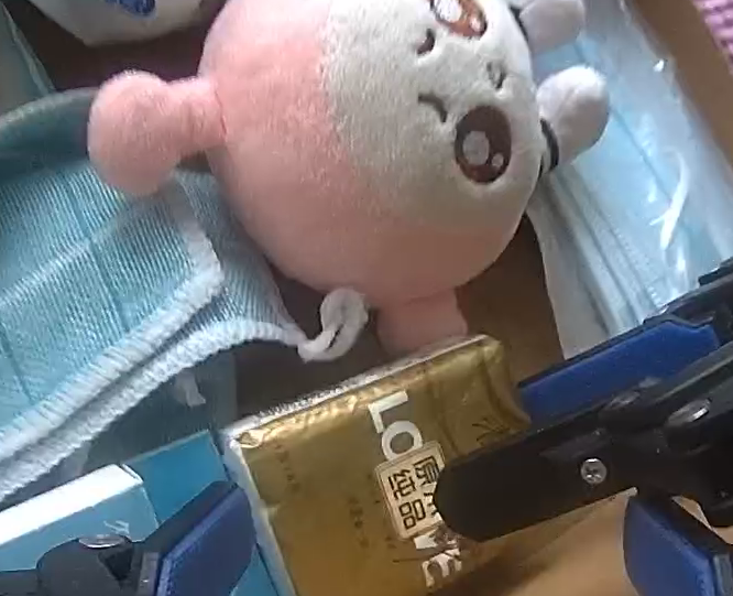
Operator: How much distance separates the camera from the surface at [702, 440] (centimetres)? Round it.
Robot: Roughly 12 centimetres from the viewpoint.
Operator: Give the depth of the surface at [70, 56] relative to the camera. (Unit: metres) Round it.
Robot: Somewhere near 0.20 metres.
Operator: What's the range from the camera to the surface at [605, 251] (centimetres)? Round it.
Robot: 25 centimetres from the camera.
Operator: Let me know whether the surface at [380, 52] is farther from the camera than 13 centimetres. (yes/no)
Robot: yes
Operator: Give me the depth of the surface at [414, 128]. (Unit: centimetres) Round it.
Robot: About 17 centimetres from the camera.
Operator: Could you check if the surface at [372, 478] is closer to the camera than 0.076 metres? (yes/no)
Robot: no
